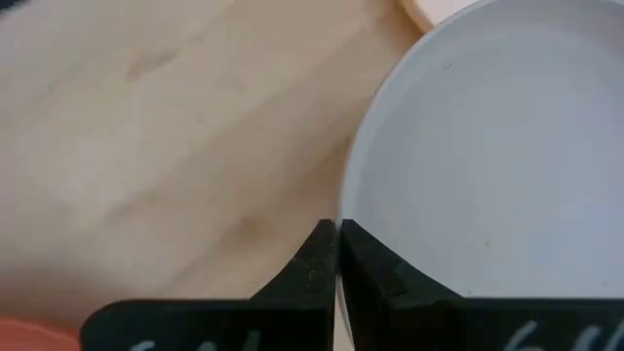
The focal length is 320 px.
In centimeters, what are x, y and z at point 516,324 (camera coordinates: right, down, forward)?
(2.2, 1.6, 3.3)

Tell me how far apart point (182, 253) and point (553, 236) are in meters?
0.185

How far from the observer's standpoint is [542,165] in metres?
0.141

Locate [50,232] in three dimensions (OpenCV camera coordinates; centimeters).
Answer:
(-13.2, 2.8, 15.8)

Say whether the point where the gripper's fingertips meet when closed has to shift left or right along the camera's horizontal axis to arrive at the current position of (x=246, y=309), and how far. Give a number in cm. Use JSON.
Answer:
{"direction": "left", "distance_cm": 1.7}

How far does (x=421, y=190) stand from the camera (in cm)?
12.9

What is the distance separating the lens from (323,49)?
184 mm

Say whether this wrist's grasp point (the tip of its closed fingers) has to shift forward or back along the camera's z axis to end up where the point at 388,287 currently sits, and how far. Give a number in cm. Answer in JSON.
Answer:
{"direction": "back", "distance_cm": 4.7}

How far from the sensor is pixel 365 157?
0.121m

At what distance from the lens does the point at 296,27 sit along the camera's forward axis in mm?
181

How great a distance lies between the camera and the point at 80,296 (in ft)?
0.529

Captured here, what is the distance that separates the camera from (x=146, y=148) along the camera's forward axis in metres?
0.167

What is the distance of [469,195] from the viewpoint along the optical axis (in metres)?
0.134

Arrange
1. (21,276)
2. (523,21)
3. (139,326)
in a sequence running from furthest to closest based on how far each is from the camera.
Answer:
(21,276) → (523,21) → (139,326)

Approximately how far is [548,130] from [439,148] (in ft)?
0.182

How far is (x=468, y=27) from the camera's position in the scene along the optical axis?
122 millimetres

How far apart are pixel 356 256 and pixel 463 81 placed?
0.305 ft

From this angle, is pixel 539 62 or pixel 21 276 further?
pixel 21 276

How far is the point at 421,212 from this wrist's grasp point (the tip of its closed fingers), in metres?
0.041

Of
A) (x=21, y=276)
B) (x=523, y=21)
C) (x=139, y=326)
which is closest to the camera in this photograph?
(x=139, y=326)

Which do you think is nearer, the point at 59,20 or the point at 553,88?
the point at 553,88

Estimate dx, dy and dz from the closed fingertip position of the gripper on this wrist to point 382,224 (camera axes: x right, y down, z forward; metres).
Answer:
(0.018, 0.000, 0.014)

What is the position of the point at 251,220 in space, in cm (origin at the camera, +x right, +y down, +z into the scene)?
(-3.3, 2.5, 17.8)

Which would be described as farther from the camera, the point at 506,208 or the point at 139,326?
the point at 506,208

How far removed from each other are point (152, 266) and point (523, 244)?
0.184 m

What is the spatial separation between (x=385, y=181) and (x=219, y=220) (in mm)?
97

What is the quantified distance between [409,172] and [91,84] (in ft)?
0.537
